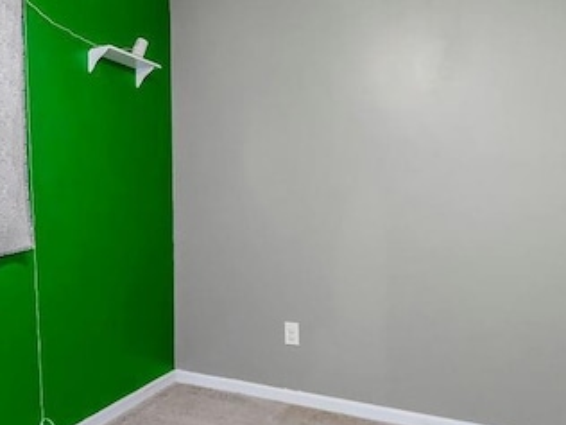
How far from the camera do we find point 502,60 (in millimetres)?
2537

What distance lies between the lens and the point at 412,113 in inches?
105

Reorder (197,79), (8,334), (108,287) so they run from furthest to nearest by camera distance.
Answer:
(197,79) → (108,287) → (8,334)

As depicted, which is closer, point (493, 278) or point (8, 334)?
point (8, 334)

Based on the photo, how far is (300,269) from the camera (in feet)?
9.44

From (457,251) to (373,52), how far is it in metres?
1.04

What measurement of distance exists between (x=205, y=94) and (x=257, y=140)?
44 centimetres

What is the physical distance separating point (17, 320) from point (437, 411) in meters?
1.98

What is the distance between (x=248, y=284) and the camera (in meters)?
2.98

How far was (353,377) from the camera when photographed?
2817mm

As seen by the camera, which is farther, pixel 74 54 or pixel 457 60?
pixel 457 60

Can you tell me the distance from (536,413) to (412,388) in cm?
49

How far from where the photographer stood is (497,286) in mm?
2587

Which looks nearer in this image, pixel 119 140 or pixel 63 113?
pixel 63 113

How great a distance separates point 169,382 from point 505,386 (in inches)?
67.4

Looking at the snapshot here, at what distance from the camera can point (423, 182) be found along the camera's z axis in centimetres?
267

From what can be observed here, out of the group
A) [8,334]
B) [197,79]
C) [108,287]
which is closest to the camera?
[8,334]

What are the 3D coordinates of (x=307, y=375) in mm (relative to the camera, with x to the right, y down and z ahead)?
(98, 864, 2890)

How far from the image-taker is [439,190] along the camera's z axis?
8.69ft

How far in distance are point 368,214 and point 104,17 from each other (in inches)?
65.7

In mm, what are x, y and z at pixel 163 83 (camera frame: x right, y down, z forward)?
(-721, -777, 2973)

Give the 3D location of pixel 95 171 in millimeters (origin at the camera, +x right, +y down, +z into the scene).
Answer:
(-917, -200, 2375)

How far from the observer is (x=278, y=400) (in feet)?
9.56
